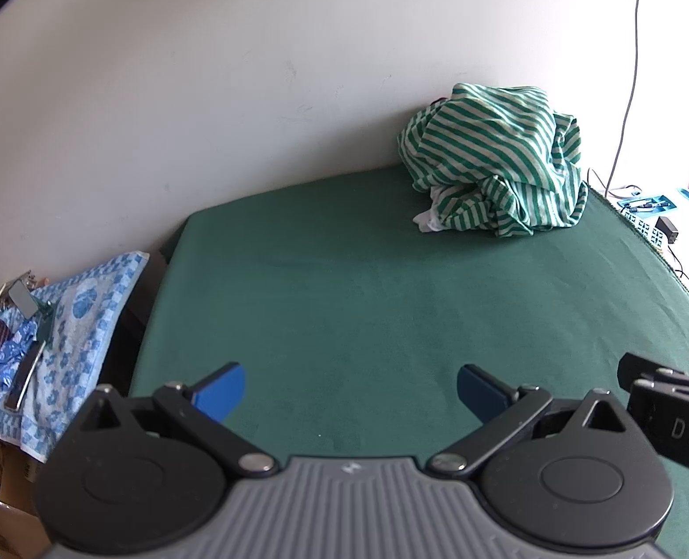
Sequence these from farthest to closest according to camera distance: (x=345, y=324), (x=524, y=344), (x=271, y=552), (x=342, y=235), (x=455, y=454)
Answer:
(x=342, y=235), (x=345, y=324), (x=524, y=344), (x=455, y=454), (x=271, y=552)

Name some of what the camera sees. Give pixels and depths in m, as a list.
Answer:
- blue patterned towel (75, 320): 0.472 m
- crumpled green-and-white striped shirt (494, 166): 0.391 m
- white wall (212, 105): 0.485 m

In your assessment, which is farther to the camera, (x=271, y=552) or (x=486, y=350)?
(x=486, y=350)

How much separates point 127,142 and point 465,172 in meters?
0.608

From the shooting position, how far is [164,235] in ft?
2.128

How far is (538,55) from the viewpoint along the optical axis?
44.8 centimetres

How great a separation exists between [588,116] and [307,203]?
68.9cm

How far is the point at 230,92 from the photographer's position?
476 mm

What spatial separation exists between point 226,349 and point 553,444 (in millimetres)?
361

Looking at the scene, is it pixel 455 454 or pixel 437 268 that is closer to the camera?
pixel 455 454

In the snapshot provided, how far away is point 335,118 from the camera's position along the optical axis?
0.539m

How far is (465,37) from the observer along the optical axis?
43.6 centimetres

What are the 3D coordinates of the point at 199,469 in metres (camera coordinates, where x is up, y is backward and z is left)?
(-0.039, -0.054, 0.030)

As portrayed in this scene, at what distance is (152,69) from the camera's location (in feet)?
1.339

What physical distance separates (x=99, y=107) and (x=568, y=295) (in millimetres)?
820

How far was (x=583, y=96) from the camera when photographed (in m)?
0.502

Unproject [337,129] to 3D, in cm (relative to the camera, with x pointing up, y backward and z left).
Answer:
(27.4, -55.5, 1.4)

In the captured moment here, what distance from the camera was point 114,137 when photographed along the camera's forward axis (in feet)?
1.559
